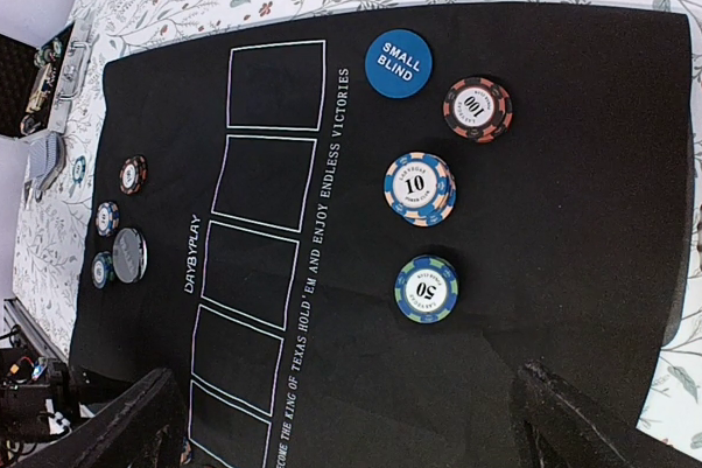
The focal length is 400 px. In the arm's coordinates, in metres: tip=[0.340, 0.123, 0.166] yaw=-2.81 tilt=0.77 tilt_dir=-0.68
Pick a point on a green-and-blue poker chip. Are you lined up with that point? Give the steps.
Green-and-blue poker chip: at (426, 291)
Where the gripper would land if it went straight down: (463, 315)
Gap right in the image ≈ -0.020 m
Gap up in the image ≈ 0.018 m
Image right, in the arm's axes = (cos(yaw), sin(yaw)) = (cos(-2.81), sin(-2.81)) = (-0.946, -0.326)
Image up, in the arm's axes = (-sin(yaw), cos(yaw)) = (0.326, -0.946)
Move = gap right × image right + gap up × image up = -0.020 × (-0.946, -0.326) + 0.018 × (0.326, -0.946) = (0.025, -0.011) m
New position = tip + move = (0.340, 0.123) + (0.025, -0.011) = (0.365, 0.112) m
Distance to move = √(0.025² + (-0.011)²) = 0.027 m
Lined up (within 0.02 m)? 0.027 ≥ 0.02, so no
